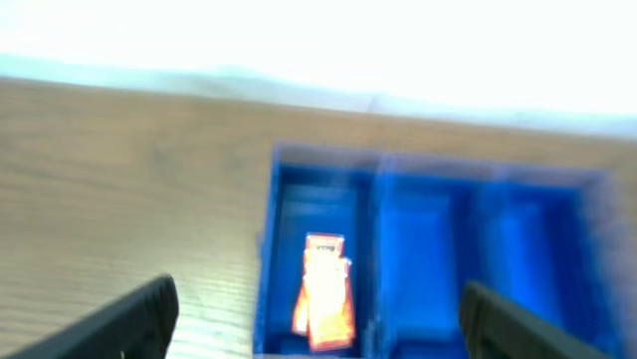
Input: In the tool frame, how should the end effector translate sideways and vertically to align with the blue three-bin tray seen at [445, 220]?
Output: right: 13.3 cm, down: 12.4 cm
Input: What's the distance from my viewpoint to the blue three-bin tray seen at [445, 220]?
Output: ~35.5 cm
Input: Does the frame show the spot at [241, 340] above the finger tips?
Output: no
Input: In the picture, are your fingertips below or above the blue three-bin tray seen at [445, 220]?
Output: below
